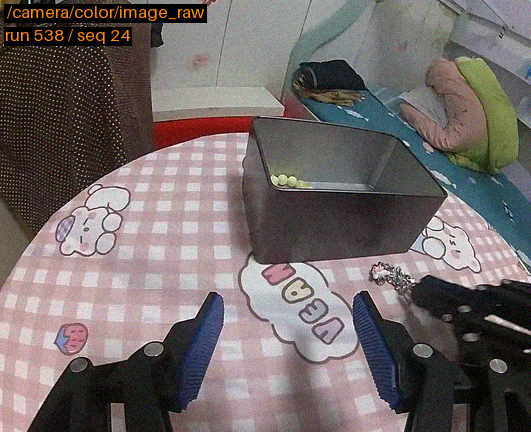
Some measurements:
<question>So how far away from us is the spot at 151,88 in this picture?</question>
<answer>About 121.8 cm.</answer>
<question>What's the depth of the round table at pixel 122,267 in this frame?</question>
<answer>About 17.4 cm.</answer>
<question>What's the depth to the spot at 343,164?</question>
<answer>About 26.2 cm.</answer>
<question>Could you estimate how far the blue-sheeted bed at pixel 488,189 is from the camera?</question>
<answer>About 103.3 cm.</answer>
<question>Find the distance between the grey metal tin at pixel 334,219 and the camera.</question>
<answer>About 17.3 cm.</answer>
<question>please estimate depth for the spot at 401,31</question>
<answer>About 130.3 cm.</answer>
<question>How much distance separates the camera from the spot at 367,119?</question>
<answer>About 122.8 cm.</answer>
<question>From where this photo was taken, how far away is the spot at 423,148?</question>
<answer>About 114.4 cm.</answer>
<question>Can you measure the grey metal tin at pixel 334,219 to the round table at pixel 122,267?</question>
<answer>About 15.1 cm.</answer>
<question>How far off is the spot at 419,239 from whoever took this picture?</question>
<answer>About 24.3 cm.</answer>
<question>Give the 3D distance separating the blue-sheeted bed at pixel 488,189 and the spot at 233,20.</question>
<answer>About 152.8 cm.</answer>
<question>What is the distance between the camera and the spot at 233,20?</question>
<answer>About 110.5 cm.</answer>
